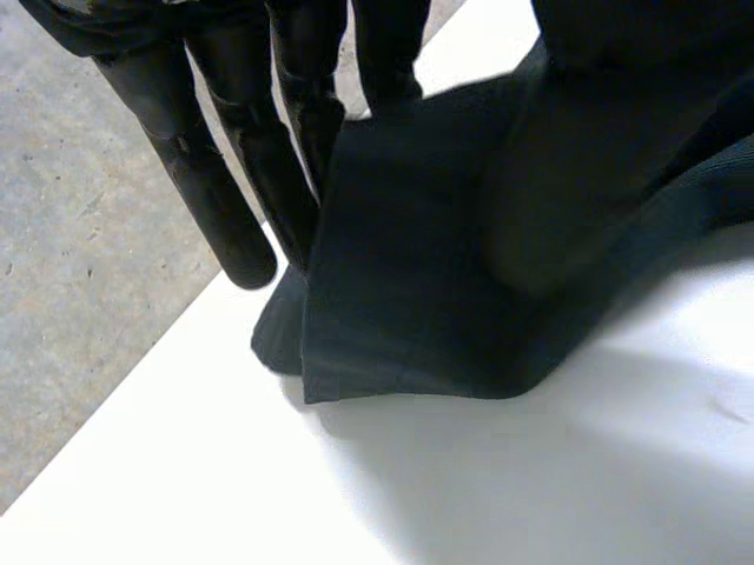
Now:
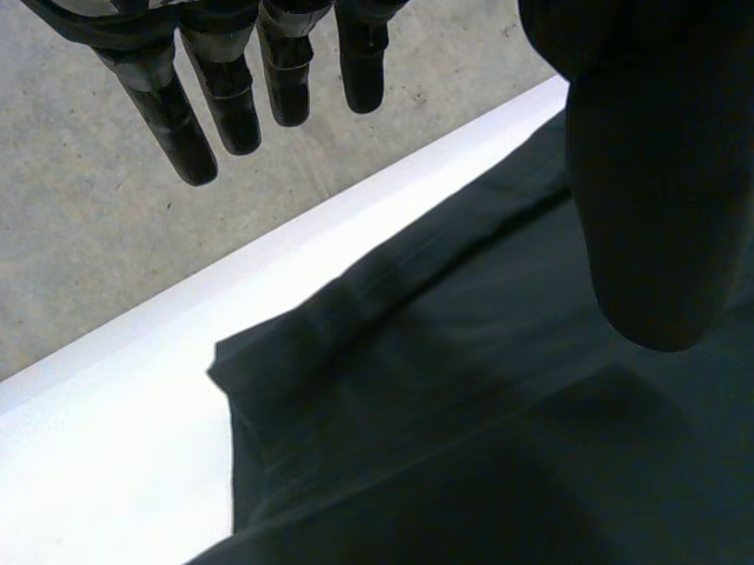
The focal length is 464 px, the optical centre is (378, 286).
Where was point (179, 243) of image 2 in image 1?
[120, 314]
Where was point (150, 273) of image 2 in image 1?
[96, 366]
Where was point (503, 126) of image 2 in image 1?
[456, 45]
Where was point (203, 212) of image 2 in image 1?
[137, 265]
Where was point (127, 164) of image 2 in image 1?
[11, 235]
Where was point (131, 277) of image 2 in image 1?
[72, 380]
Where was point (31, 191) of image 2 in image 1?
out of view
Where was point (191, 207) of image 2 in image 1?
[119, 264]
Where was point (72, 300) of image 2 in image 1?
out of view
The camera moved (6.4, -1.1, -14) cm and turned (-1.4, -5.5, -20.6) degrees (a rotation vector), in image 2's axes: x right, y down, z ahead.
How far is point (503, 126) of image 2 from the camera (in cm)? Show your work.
In image 1: (456, 45)
Lens distortion: small
Without the rotation = (456, 45) rotated by (1.4, 5.5, 20.6) degrees = (589, 76)
Parallax in x = 589 - 503 = 86 px
Pixels from centre = 589 - 378 = 211 px
Depth = (focal length * move right - pixels from centre * move ahead) / parallax = (464 * 6.4 - 211 * (-14)) / 86 = (2969.6 - (-2954)) / 86 = 5923.6 / 86 = 68.9 cm
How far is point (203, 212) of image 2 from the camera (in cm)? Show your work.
In image 1: (137, 265)
Lens distortion: small
Without the rotation = (137, 265) rotated by (1.4, 5.5, 20.6) degrees = (213, 182)
Parallax in y = 182 - 212 = -30 px
Pixels from centre = 182 - 286 = -104 px
Depth = (focal length * move down - pixels from centre * move ahead) / parallax = (464 * (-1.1) - (-104) * (-14)) / (-30) = (-510.4 - 1456) / (-30) = -1966.4 / (-30) = 65.5 cm
